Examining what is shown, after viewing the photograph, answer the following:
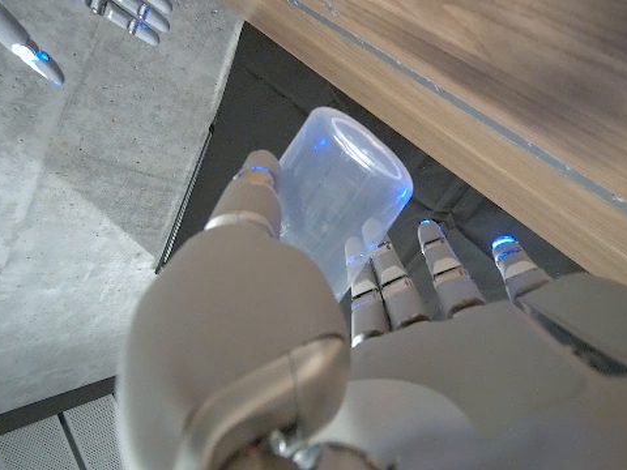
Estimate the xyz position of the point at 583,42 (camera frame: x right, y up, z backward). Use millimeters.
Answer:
(109, 71, -110)

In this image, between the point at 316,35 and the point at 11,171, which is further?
the point at 11,171

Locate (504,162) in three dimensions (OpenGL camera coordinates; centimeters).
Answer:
(19.0, 6.6, -27.3)

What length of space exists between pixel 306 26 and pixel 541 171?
1.061 ft

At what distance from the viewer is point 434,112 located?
0.30 m

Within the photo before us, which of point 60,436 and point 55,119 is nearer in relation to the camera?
point 55,119

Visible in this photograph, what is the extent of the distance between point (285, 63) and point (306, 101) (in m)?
0.11

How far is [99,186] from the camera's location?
860 mm

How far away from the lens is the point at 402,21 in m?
0.20

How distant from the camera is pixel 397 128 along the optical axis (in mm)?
488

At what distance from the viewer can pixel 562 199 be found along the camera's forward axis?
0.25 meters

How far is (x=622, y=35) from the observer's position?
0.316 feet

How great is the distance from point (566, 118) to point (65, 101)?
0.90m

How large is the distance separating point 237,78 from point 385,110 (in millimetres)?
577

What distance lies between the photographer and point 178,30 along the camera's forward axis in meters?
0.76

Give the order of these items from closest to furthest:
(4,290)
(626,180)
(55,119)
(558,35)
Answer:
(558,35) < (626,180) < (55,119) < (4,290)

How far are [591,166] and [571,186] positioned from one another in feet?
0.16

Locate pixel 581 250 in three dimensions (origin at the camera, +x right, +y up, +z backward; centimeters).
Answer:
(32.9, -1.7, -32.3)

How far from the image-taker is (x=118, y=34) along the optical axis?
695 millimetres

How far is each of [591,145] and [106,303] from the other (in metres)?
1.36

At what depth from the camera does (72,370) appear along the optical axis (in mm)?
1210

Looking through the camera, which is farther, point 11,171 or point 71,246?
point 71,246

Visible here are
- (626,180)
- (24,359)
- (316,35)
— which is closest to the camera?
(626,180)
